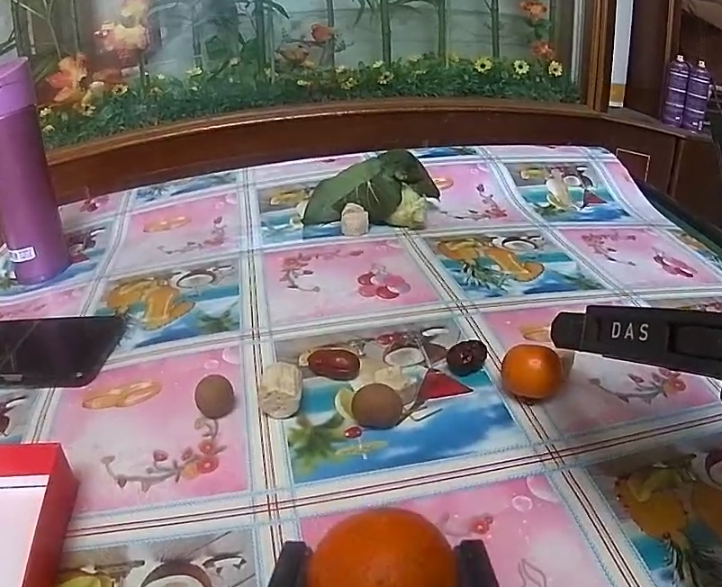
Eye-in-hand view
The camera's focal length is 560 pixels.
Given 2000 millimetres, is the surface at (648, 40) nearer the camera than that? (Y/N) Y
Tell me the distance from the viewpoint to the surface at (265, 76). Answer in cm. 134.5 centimetres
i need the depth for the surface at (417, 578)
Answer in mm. 90 millimetres
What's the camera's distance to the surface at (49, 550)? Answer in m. 0.201 metres
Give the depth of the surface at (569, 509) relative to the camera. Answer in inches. 9.2 inches
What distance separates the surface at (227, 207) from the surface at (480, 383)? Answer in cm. 38.3 centimetres
